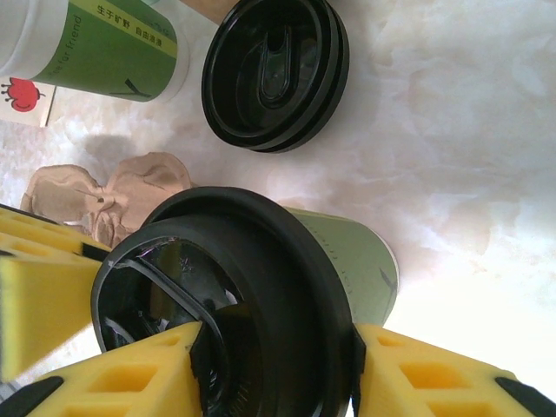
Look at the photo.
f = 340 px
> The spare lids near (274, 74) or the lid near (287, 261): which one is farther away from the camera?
The spare lids
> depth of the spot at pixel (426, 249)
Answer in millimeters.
Approximately 172 millimeters
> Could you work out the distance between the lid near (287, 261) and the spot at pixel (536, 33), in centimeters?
Approximately 15.4 centimeters
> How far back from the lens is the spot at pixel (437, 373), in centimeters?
Approximately 7.0 centimeters
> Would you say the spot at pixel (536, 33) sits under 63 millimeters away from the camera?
Nope
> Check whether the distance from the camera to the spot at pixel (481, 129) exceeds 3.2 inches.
Yep
